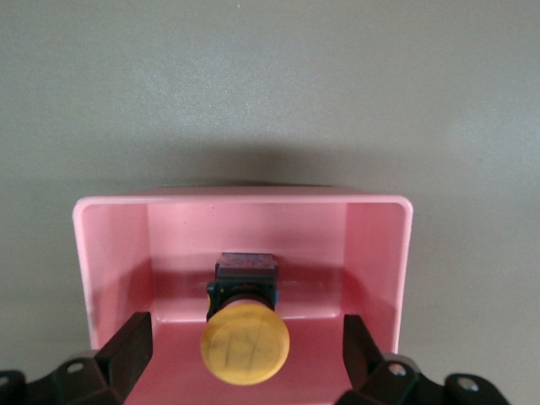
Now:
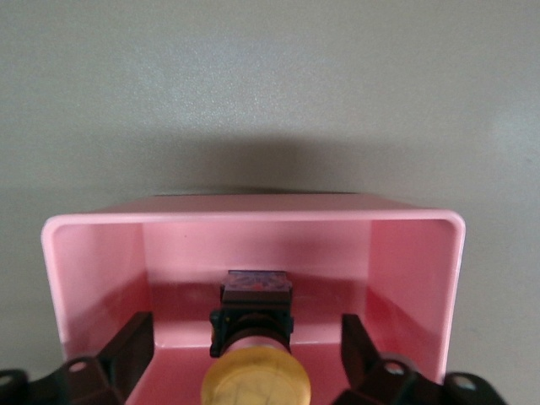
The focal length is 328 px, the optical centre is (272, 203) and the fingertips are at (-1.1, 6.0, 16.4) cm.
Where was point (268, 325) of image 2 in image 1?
[256, 293]
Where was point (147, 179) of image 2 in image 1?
[152, 172]
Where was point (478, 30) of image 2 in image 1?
[436, 49]
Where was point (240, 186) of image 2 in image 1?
[232, 180]
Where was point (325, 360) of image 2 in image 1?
[306, 330]
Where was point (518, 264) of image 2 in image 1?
[473, 249]
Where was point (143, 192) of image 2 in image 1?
[148, 184]
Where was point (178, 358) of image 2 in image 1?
[178, 330]
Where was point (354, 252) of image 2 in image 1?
[331, 236]
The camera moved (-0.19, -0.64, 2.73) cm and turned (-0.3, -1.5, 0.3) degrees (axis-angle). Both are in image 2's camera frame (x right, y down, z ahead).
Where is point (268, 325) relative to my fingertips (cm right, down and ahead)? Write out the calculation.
In image 1: (256, 293)
Lens distortion: small
Without the rotation = (256, 293) rotated by (0.3, 1.5, -0.3) degrees = (265, 291)
Shift in y = 291 - 325 = -34 px
Pixels from centre = 291 - 203 = 88 px
Depth = (focal length * move down - pixels from centre * move ahead) / shift = (328 * (-0.64) - 88 * 2.73) / (-34) = (-209.92 - 240.24) / (-34) = -450.16 / (-34) = 13.2 cm
Right of the camera = (x - centre x) * depth / focal length = (268 - 272) * 13.2 / 328 = -0.2 cm
Down from the camera = (y - centre y) * depth / focal length = (325 - 203) * 13.2 / 328 = 4.9 cm
Offset = (right, down, depth) - fingertips = (-0.2, 4.9, 13.2) - (-1.1, 6.0, 16.4) = (0.9, -1.1, -3.2) cm
Is that point where the fingertips would close? maybe
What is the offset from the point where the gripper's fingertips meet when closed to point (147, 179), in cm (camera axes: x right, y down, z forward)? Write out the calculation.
In image 1: (152, 172)
Lens distortion: small
Without the rotation = (152, 172) rotated by (0.3, 1.5, -0.3) degrees = (161, 171)
Shift in x = 161 - 147 = 14 px
Pixels from centre = 161 - 272 = -111 px
Depth = (focal length * move right - pixels from centre * move ahead) / shift = (328 * (-0.19) - (-111) * 2.73) / 14 = (-62.32 - (-303.03)) / 14 = 240.71 / 14 = 17.2 cm
Right of the camera = (x - centre x) * depth / focal length = (147 - 272) * 17.2 / 328 = -6.6 cm
Down from the camera = (y - centre y) * depth / focal length = (179 - 203) * 17.2 / 328 = -1.3 cm
Offset = (right, down, depth) - fingertips = (-6.6, -1.3, 17.2) - (-1.1, 6.0, 16.4) = (-5.5, -7.3, 0.8) cm
Is that point where the fingertips would close? no
